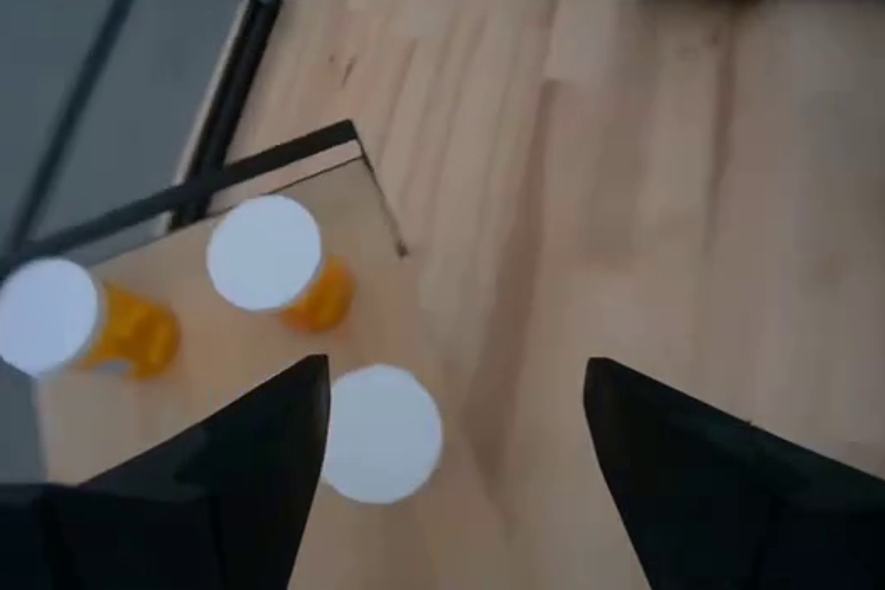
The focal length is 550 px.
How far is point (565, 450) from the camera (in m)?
0.373
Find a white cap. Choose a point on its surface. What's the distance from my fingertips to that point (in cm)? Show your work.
Where the fingertips would meet: at (468, 386), depth ≈ 11.0 cm
White cap: at (383, 447), depth ≈ 17.8 cm
Ahead = object depth − fingertip depth = 17.8 − 11.0 = 6.8 cm
Right of the fingertips ≈ -2.1 cm
Down from the fingertips ≈ 3.2 cm
Total distance = √(ahead² + right² + down²) = √(6.8² + (-2.1)² + 3.2²) = 7.8 cm
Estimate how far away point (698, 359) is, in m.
0.376
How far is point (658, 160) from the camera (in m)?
0.415
